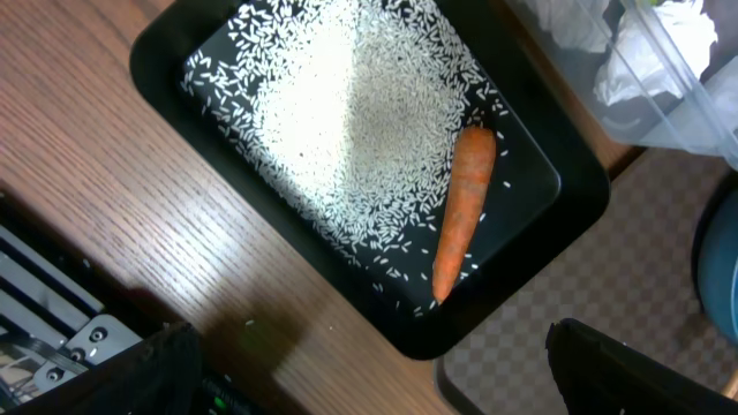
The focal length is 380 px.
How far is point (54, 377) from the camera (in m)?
0.225
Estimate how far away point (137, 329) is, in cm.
25.0
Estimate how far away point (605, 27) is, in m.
0.200
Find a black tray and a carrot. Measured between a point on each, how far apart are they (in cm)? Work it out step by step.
Black tray: at (551, 205), depth ~ 29.1 cm
Carrot: at (475, 153), depth ~ 24.9 cm
Gap in the image plane ~ 7.9 cm
Depth gap = 29.1 - 24.9 = 4.2 cm
Total distance = sqrt(gap in the image plane**2 + depth gap**2) = sqrt(7.9**2 + 4.2**2) = 8.9 cm
